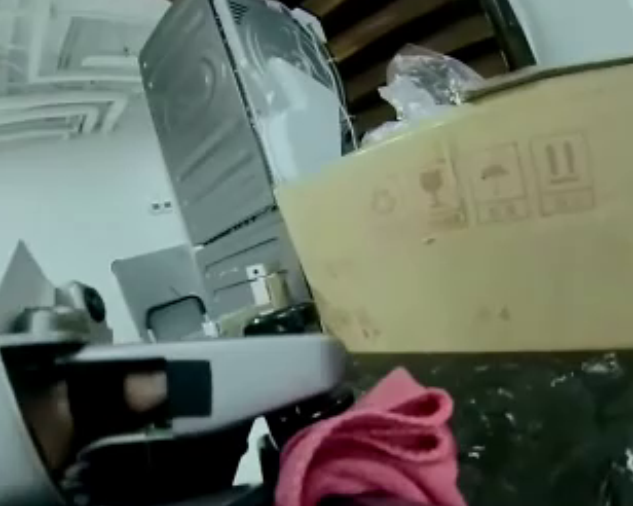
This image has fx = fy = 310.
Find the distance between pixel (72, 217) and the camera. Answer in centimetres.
204.7 centimetres
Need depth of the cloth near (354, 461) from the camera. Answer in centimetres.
8.7 centimetres
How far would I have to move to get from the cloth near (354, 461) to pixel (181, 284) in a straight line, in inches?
97.9 inches
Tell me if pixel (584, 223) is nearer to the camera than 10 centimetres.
no
